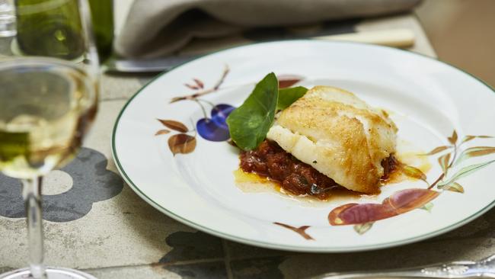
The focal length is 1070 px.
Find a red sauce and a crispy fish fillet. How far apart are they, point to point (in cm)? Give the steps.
Red sauce: at (295, 171), depth ≈ 69.6 cm
Crispy fish fillet: at (337, 136), depth ≈ 68.3 cm
Offset in the image plane ≈ 3.5 cm
Depth offset = 69.6 - 68.3 = 1.3 cm
Straight-line distance = √(offset in the image plane² + depth offset²) = √(3.5² + 1.3²) = 3.7 cm
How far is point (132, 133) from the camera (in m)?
0.718
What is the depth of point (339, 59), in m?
0.838
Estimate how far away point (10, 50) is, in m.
0.565
